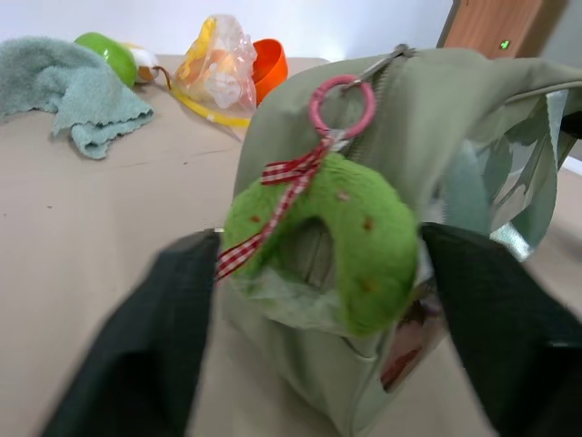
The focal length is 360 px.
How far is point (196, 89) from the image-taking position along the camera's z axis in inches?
17.61

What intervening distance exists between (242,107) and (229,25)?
13.2 centimetres

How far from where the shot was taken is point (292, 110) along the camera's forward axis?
132 mm

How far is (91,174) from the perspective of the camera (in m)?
0.31

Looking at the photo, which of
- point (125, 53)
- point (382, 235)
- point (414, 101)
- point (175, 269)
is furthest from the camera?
point (125, 53)

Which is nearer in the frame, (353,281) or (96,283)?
(353,281)

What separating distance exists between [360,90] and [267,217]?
0.05 meters

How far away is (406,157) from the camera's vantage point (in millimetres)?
111

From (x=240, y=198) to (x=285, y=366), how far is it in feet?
0.27

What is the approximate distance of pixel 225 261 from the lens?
121 millimetres

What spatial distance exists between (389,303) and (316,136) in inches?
2.35

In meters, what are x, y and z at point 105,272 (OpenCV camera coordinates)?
(-0.118, 0.035, 0.229)

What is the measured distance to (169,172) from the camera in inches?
13.32

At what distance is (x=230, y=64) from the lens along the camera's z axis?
0.41 meters

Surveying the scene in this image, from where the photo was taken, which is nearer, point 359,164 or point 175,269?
point 175,269

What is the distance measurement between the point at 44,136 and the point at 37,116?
0.05 m

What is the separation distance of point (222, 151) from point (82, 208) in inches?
6.26

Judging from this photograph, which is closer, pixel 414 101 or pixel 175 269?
pixel 175 269

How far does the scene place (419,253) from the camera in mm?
104

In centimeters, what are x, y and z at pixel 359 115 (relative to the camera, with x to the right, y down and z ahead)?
(2.3, -3.5, 12.2)

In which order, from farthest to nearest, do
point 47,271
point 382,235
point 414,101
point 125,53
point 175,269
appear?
point 125,53
point 47,271
point 414,101
point 382,235
point 175,269

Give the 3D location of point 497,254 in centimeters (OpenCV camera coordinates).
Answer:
(4.5, 0.8, 7.7)

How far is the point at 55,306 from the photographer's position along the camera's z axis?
0.20 metres
